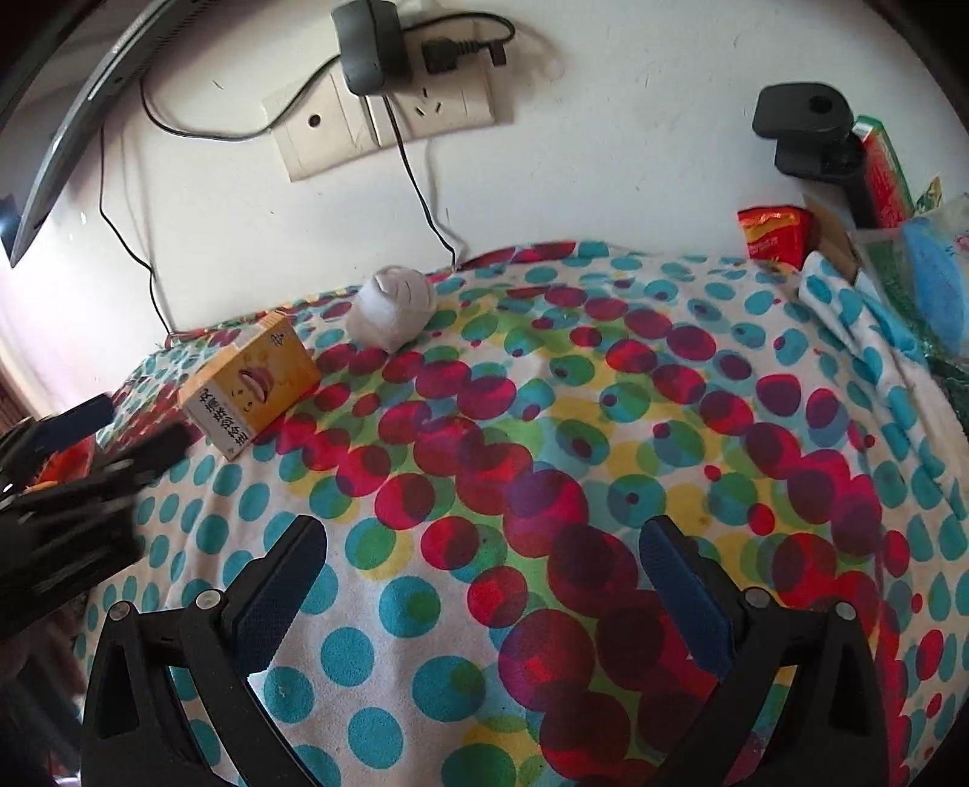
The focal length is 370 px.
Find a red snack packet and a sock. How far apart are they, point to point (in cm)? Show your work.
Red snack packet: pixel (771, 233), depth ≈ 21.1 cm
Sock: pixel (393, 305), depth ≈ 20.1 cm
Offset in the image plane ≈ 29.9 cm
Depth offset = 21.1 − 20.1 = 1.0 cm
Straight-line distance = √(offset in the image plane² + depth offset²) = √(29.9² + 1.0²) = 29.9 cm
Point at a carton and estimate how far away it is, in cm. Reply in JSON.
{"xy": [251, 388], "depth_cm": 19.2}
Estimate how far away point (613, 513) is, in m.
0.131
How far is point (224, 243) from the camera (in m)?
0.277
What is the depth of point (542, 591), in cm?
11.2
